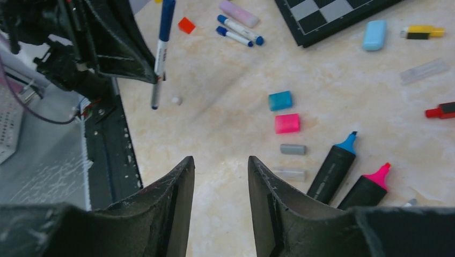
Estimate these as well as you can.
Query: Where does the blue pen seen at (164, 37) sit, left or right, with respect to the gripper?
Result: left
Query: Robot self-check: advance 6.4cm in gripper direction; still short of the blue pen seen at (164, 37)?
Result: yes
